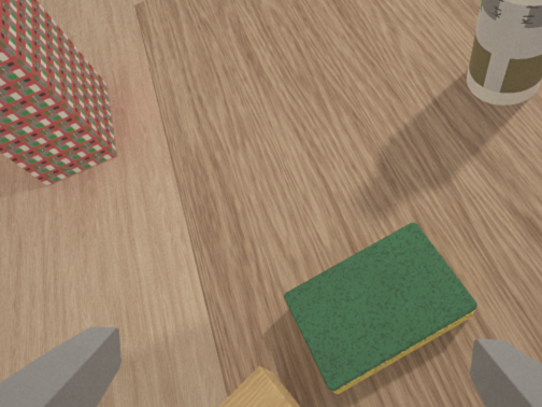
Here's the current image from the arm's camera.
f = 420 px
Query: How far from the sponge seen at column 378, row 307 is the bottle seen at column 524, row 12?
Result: 0.217 meters
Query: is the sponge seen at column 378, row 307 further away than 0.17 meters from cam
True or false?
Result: true
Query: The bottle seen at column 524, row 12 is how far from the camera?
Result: 0.271 meters
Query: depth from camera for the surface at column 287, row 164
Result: 0.377 meters
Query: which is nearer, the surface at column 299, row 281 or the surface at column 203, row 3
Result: the surface at column 299, row 281
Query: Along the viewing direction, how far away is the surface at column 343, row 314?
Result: 0.275 meters
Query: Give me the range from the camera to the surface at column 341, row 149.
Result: 0.369 meters
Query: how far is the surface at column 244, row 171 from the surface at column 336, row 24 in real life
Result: 0.196 meters
